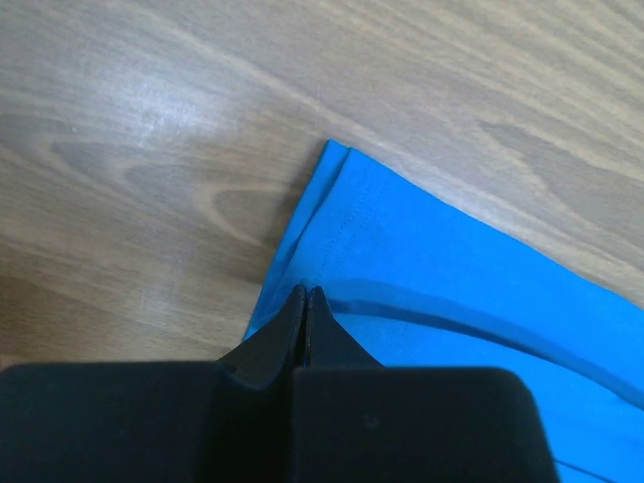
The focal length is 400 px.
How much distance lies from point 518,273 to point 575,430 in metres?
0.12

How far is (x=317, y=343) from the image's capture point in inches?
3.56

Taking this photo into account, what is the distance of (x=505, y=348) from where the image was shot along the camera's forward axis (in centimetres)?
21.6

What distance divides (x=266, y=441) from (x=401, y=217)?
141 mm

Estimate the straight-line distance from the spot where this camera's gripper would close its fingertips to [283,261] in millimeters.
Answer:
34

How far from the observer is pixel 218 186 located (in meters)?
0.17

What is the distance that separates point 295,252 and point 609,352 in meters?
0.20

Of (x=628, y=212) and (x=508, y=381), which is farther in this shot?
(x=628, y=212)

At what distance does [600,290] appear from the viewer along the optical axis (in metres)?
0.22

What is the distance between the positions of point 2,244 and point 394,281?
16.7cm

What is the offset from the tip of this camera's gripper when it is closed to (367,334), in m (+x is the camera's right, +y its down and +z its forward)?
(0.028, 0.026, 0.049)

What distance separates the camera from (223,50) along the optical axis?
15.5 centimetres

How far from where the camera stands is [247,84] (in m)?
0.16

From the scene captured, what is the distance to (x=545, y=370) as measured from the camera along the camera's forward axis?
0.23 meters

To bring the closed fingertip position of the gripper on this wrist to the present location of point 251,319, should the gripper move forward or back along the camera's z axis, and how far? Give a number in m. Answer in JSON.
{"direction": "forward", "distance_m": 0.033}

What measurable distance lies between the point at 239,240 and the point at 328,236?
3.9 cm

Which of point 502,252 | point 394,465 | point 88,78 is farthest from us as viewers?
point 502,252

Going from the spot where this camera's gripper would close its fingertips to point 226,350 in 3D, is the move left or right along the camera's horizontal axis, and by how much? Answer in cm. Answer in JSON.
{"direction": "left", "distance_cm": 3.9}

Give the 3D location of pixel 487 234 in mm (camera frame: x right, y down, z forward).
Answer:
(81, -6, 196)

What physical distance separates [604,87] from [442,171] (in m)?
0.10

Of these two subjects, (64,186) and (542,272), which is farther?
(542,272)

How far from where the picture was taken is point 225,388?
0.131 ft

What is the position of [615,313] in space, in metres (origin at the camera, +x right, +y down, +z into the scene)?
(0.167, 0.039, 0.224)

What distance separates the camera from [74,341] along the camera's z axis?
0.554 ft

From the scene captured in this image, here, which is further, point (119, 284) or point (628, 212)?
point (628, 212)

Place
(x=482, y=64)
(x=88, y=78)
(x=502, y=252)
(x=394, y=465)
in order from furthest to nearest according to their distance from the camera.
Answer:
(x=502, y=252), (x=482, y=64), (x=88, y=78), (x=394, y=465)

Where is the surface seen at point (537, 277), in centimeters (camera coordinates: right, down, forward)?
(11.3, 1.6, 20.8)
